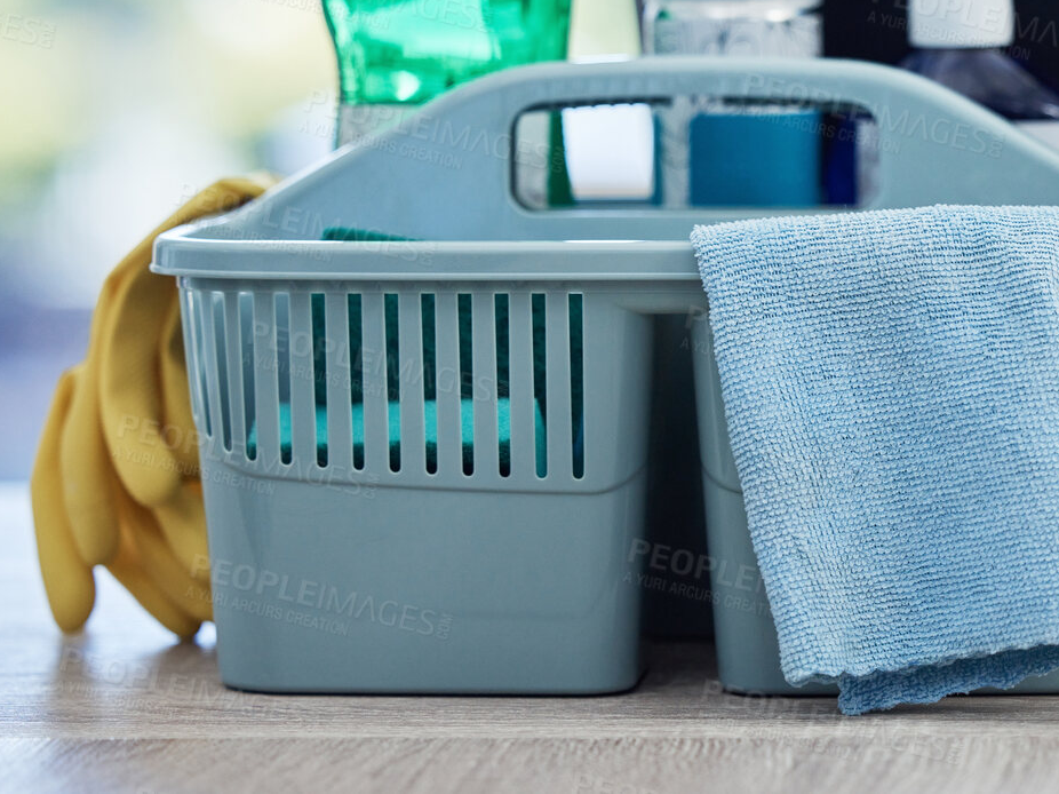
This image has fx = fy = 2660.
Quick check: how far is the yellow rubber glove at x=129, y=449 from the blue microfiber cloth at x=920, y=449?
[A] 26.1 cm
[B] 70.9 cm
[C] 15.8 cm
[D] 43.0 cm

A

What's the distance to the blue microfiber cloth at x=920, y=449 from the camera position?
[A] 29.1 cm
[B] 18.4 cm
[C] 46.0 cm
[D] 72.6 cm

D

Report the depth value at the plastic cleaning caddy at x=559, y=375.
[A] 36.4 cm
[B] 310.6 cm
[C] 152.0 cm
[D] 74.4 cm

D

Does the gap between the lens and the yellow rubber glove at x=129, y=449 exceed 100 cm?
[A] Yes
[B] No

B

